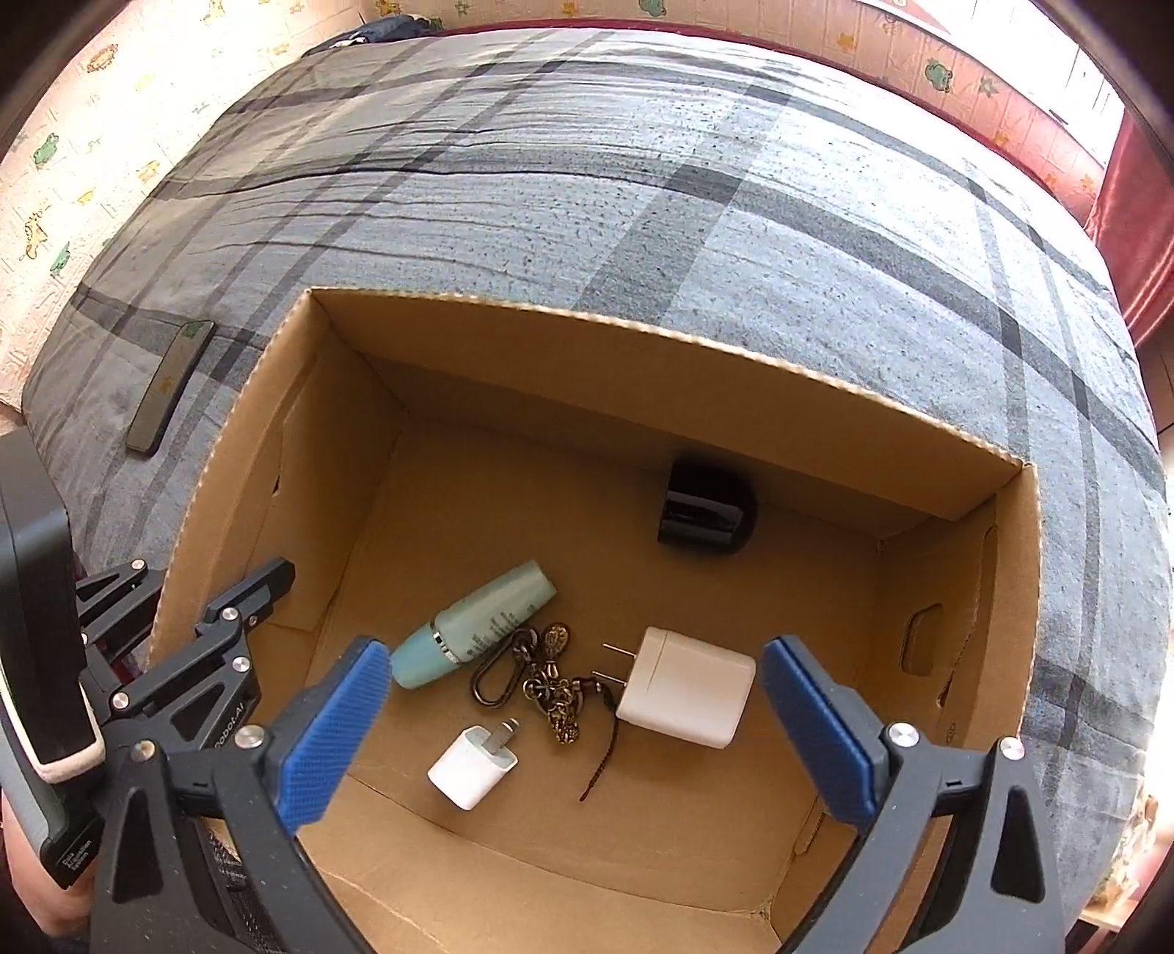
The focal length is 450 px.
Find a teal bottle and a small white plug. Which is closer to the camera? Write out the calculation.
Teal bottle: at (469, 636), depth ≈ 18.9 cm
Small white plug: at (473, 768), depth ≈ 16.7 cm
Compare the depths: 16.7 < 18.9
Closer: small white plug
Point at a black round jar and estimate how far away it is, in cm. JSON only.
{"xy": [704, 511], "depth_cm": 18.6}
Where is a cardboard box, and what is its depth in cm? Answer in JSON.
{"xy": [243, 410], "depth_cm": 14.2}
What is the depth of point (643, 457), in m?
0.21
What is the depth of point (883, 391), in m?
0.23
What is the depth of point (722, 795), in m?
0.18
